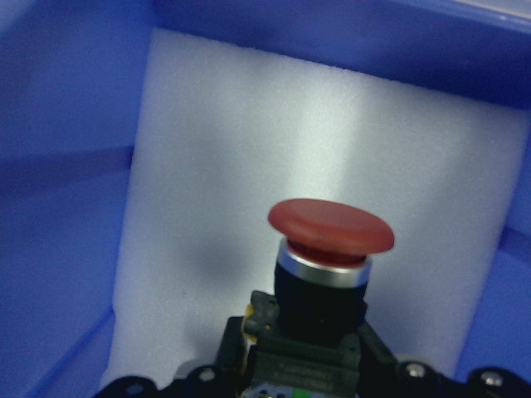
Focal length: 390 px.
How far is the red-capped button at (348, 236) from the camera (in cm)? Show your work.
Physical size ≈ 4.2 cm
Endpoints: (269, 220), (393, 245)
Size in pixels = √((393 - 269)² + (245 - 220)²) = 126 px
Distance from the camera = focal length · physical size / size in pixels = 390 · 4.2 / 126 = 13.0 cm
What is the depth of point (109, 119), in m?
0.15
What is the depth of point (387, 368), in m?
0.11
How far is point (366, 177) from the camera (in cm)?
17.9
